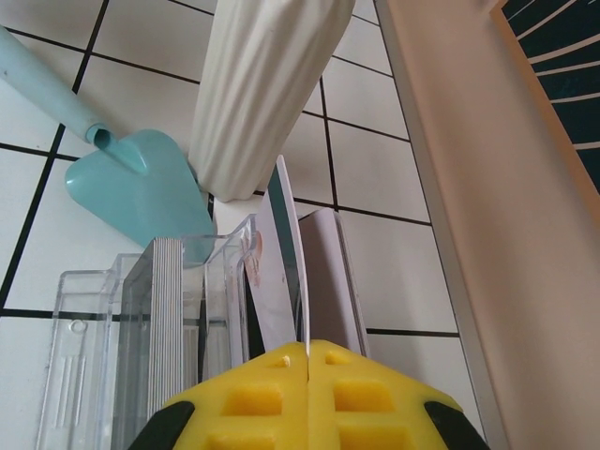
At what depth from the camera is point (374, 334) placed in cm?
26.0

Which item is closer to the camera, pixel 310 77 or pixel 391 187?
pixel 310 77

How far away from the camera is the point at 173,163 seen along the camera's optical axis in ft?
0.778

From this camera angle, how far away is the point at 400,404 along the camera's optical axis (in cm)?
6.3

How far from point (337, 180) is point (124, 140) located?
0.167m

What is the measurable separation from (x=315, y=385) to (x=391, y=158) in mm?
318

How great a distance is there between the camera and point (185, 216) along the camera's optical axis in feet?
0.757

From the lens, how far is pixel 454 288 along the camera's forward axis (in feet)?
1.028

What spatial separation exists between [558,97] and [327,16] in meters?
0.238

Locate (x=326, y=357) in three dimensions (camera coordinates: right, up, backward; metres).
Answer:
(0.006, -0.028, -0.082)

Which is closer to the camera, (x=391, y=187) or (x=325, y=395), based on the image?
(x=325, y=395)

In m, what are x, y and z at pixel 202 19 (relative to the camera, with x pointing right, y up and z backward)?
(-0.092, 0.198, -0.347)

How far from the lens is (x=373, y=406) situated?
0.072 metres

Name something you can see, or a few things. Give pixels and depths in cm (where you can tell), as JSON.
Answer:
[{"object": "card", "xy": [281, 281]}, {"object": "back wall", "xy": [459, 187], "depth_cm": 37.0}]

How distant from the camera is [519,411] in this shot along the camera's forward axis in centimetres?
27.2

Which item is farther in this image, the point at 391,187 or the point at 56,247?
the point at 391,187

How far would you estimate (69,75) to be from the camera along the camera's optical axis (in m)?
0.261

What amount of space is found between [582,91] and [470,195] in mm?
118
